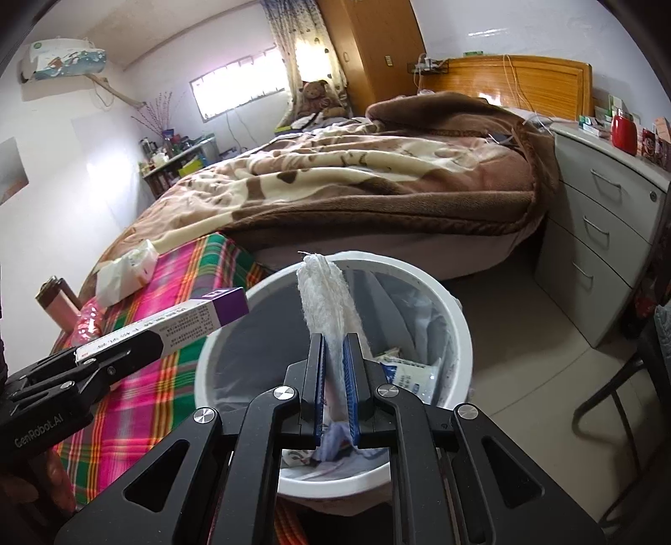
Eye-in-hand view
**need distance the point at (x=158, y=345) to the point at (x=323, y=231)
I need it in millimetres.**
406 millimeters.

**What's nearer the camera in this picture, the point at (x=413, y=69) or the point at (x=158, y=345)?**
The point at (x=158, y=345).

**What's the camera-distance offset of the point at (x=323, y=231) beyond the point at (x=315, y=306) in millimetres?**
360 millimeters.

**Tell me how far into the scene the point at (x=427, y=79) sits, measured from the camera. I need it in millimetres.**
1308 millimeters.

